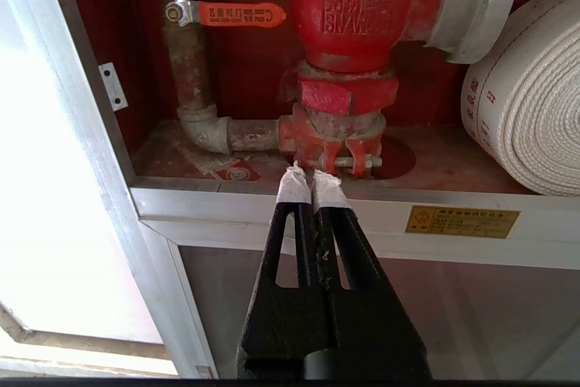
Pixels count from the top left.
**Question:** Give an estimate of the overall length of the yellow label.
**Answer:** roughly 9.3 centimetres

